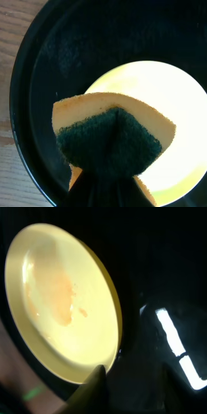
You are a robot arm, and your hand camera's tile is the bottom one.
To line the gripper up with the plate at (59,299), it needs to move 8.4 centimeters to the left.
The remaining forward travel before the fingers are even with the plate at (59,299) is 14.0 centimeters.
